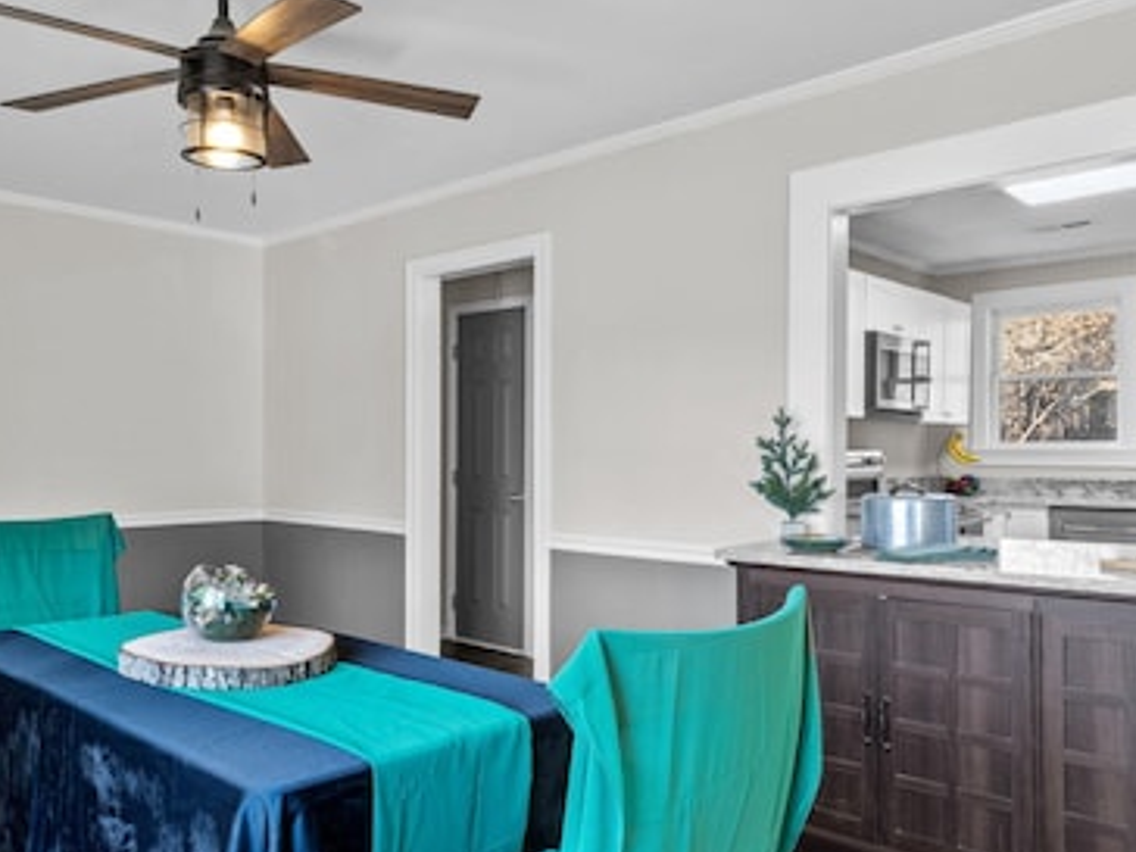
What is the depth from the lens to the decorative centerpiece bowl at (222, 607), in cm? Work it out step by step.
Edge pixels: (180, 602), (276, 602)
Real span across the view ≈ 21.2 cm
Apparent span = 276 − 180 = 96 px
Focal length ≈ 1000 px
Distance = focal length × real span / apparent span = 1000 × 21.2 / 96 = 220.8 cm
